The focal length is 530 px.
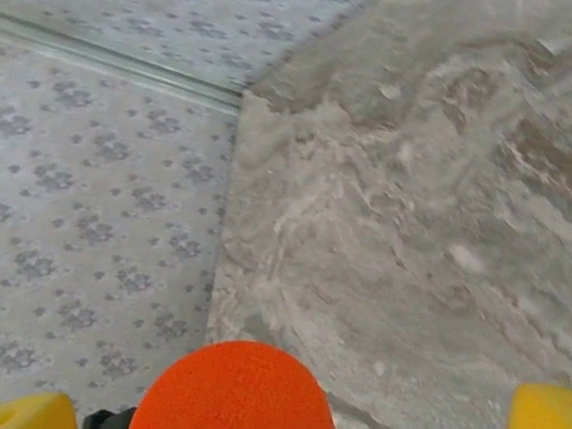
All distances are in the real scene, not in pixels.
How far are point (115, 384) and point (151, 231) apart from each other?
0.701 ft

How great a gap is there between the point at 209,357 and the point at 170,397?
1.3cm

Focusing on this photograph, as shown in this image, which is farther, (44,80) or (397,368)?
(44,80)

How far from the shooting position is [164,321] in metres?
0.76

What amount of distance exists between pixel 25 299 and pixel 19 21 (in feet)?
1.18

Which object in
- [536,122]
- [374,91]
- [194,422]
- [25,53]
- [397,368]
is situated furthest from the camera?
[25,53]

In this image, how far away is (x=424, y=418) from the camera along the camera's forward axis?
359 millimetres

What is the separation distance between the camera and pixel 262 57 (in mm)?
704

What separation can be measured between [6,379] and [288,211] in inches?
16.18

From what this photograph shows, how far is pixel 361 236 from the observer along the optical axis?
46.2cm

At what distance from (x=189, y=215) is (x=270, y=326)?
279mm

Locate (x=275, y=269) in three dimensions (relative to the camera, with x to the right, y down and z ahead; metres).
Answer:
(-0.011, 0.060, 0.583)

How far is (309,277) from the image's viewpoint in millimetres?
521

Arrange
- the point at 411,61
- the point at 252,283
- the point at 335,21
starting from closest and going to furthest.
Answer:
the point at 411,61, the point at 335,21, the point at 252,283

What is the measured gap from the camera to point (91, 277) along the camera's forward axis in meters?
0.71

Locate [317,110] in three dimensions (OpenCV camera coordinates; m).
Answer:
(0.035, -0.113, 0.575)

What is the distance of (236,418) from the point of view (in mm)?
127

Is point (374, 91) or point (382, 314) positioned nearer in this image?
point (382, 314)

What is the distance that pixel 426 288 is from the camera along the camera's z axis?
1.252 feet

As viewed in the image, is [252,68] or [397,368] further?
[252,68]

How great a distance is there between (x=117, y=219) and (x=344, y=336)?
1.355 feet

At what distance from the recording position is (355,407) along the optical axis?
1.384 feet

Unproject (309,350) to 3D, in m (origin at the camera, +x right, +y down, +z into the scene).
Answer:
(0.022, 0.127, 0.495)
